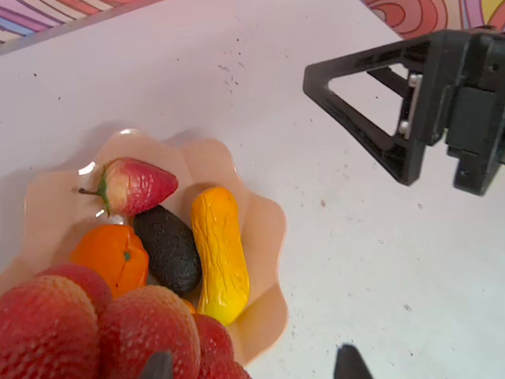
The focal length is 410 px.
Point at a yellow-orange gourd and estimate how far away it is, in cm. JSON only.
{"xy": [224, 299], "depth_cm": 36.1}
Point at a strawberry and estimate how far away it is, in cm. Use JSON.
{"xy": [134, 187], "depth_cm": 38.6}
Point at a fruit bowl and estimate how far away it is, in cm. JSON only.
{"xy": [65, 212], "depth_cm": 39.2}
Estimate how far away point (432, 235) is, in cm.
49.7
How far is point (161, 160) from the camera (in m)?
0.437
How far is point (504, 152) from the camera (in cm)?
20.1
